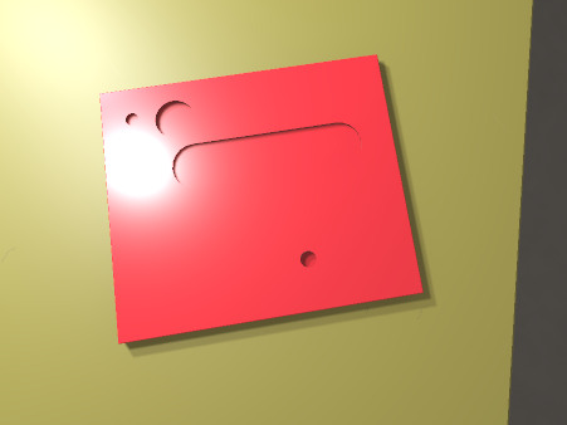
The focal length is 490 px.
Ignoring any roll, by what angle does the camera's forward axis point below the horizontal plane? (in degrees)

80

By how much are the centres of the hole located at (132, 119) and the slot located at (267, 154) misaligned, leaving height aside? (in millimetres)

109

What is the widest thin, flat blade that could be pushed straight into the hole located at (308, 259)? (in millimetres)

12

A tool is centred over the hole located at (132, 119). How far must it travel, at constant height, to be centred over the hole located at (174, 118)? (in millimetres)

33

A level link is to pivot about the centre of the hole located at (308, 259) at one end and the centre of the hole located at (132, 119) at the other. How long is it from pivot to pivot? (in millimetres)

173

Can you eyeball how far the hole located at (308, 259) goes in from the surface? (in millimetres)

6

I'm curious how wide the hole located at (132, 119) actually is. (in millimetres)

10

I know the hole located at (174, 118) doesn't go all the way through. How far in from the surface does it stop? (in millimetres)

5

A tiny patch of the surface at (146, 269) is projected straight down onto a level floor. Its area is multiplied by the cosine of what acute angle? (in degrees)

0

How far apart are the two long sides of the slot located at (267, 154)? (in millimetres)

35

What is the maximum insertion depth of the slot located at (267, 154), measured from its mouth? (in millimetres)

3

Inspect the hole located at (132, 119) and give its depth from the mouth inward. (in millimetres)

4

